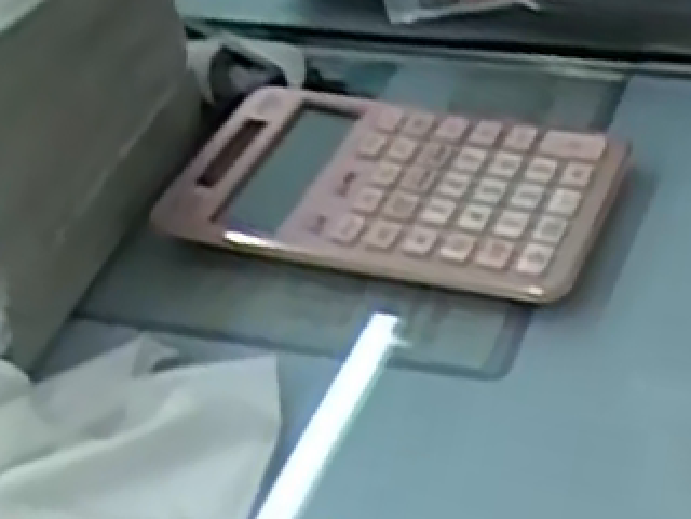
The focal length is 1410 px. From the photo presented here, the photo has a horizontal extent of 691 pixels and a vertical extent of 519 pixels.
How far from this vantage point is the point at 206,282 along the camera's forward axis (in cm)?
56.7

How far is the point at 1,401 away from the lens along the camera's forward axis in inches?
19.25

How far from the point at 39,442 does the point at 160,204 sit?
0.432 ft

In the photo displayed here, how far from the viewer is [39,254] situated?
1.767ft

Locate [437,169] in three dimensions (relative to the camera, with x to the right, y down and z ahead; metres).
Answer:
(0.038, -0.037, 0.576)

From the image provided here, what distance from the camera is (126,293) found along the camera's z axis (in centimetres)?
56.5

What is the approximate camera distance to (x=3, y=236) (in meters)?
0.522

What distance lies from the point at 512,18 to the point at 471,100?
50 millimetres

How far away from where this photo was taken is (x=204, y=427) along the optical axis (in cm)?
48.7

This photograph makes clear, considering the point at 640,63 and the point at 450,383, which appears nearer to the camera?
the point at 450,383

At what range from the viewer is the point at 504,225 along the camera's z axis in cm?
54.0

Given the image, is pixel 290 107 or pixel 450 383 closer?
pixel 450 383

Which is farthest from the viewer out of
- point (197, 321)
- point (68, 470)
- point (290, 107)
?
point (290, 107)

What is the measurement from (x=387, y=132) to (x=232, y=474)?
19.0 centimetres

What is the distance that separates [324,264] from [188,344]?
0.200 ft

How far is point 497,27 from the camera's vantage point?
661 millimetres

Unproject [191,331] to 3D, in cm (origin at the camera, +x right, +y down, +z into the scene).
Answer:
(-5.9, 2.8, 54.6)

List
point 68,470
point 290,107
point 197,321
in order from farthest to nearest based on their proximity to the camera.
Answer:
point 290,107 → point 197,321 → point 68,470

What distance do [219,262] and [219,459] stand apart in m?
0.114

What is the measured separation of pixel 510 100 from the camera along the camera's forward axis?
679 millimetres

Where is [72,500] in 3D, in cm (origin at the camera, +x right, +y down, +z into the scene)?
(-8.8, 7.8, 46.4)

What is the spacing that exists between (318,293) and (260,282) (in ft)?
0.086

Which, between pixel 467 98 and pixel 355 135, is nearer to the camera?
pixel 355 135
